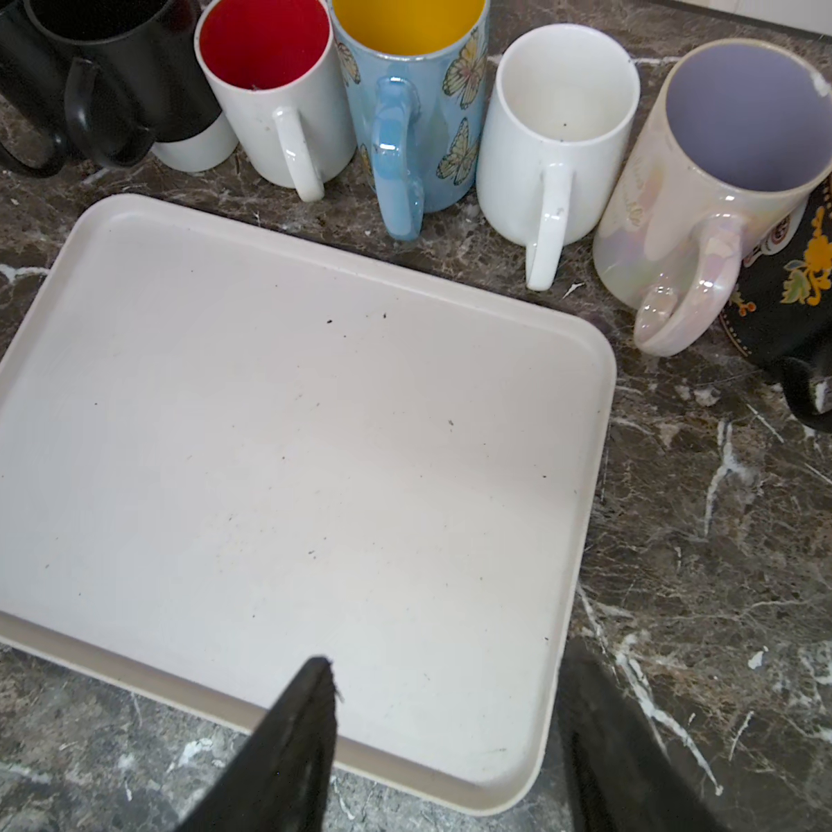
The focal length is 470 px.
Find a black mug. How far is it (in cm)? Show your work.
Location: (127, 44)
Edges: (64, 98), (196, 62)
Apparent size = √((196 - 64)² + (98 - 62)²) = 137 px
Physical size ≈ 7.5 cm
Distance from the camera = focal length × physical size / apparent size = 470 × 7.5 / 137 = 25.7 cm
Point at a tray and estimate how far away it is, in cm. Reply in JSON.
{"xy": [275, 460], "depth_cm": 29.2}
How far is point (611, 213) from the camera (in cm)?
28.5
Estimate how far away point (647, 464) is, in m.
0.29
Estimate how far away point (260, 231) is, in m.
0.32
